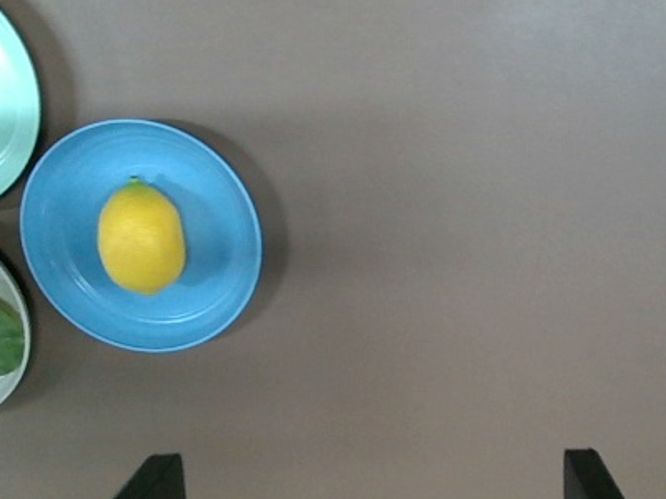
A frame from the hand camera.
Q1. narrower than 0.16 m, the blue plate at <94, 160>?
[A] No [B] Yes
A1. A

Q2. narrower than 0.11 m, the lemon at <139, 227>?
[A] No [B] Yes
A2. B

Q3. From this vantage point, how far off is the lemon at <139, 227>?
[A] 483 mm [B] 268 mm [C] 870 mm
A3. A

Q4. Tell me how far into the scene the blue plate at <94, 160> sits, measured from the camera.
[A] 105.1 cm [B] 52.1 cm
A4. B

